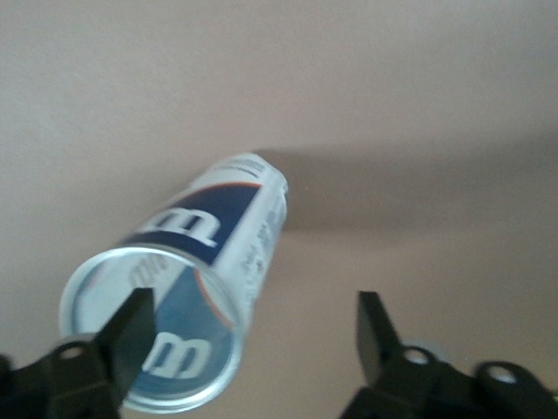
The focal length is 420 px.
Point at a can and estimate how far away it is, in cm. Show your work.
Location: (203, 254)
Opposite edges: (147, 221), (242, 348)
Size in pixels = √((242 - 147)² + (348 - 221)²) = 159 px
Physical size ≈ 6.7 cm
Depth = focal length × physical size / size in pixels = 420 × 6.7 / 159 = 17.7 cm
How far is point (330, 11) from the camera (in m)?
0.33
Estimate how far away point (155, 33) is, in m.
0.35
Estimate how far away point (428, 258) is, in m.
0.36
